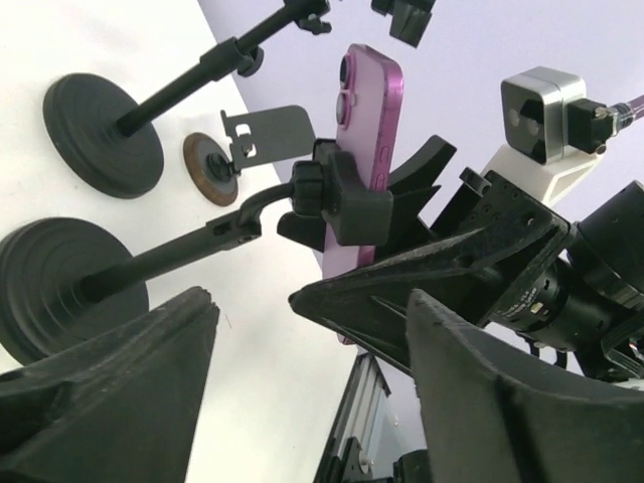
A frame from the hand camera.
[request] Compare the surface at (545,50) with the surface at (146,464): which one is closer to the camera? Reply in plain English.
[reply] the surface at (146,464)
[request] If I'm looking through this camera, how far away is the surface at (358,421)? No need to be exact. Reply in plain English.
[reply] Roughly 655 mm from the viewpoint.
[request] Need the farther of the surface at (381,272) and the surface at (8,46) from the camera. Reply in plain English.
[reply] The surface at (8,46).
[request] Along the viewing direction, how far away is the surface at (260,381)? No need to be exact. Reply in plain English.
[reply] It's roughly 464 mm from the lens.
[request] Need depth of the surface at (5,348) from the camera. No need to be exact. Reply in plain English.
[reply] Its depth is about 247 mm.
